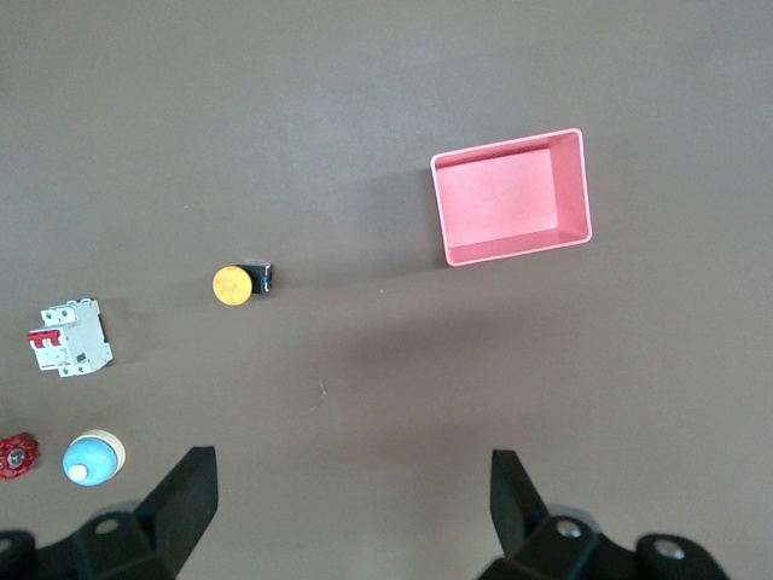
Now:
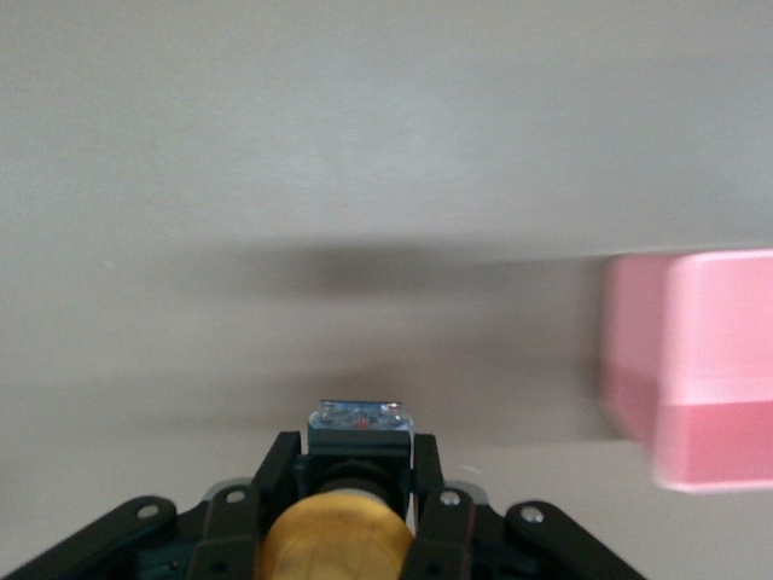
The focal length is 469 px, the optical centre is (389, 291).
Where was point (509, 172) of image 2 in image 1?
[373, 130]
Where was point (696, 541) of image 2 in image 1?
[519, 318]
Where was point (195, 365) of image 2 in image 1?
[234, 254]
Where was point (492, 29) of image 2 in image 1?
[351, 61]
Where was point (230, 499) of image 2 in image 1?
on the gripper
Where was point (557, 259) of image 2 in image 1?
[407, 171]
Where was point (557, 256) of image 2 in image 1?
[407, 170]
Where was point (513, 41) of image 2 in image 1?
[363, 65]
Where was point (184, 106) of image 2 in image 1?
[210, 125]
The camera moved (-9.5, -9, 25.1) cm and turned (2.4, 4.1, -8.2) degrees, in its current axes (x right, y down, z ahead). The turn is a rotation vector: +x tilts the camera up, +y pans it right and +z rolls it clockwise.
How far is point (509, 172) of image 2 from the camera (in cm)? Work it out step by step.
Same point in image 1: (373, 130)
Lens distortion: small
With the camera's turn undone = (373, 130) rotated by (-2.4, -4.1, 8.2) degrees = (361, 148)
Disparity in x = 361 - 509 = -148 px
Pixels from centre = 361 - 389 = -28 px
Depth = (focal length · move right - pixels from centre · move ahead) / disparity = (469 · (-9.5) - (-28) · 25.1) / (-148) = (-4455.5 - (-702.8)) / (-148) = -3752.7 / (-148) = 25.4 cm
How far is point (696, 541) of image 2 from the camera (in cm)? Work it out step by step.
Same point in image 1: (519, 318)
Lens distortion: small
With the camera's turn undone = (519, 318) rotated by (-2.4, -4.1, 8.2) degrees = (478, 353)
Disparity in x = 478 - 696 = -218 px
Pixels from centre = 478 - 389 = 89 px
Depth = (focal length · move right - pixels from centre · move ahead) / disparity = (469 · (-9.5) - 89 · 25.1) / (-218) = (-4455.5 - 2233.9) / (-218) = -6689.4 / (-218) = 30.7 cm
